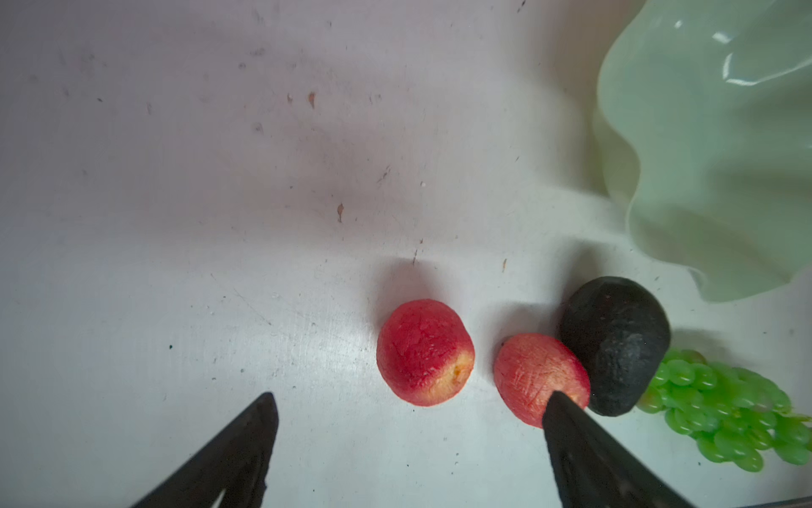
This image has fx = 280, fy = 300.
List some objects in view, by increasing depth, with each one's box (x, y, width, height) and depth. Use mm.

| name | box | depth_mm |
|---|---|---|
| red apple | [377, 299, 98, 107] | 146 |
| black avocado | [558, 276, 113, 140] | 178 |
| red apple | [494, 334, 96, 94] | 180 |

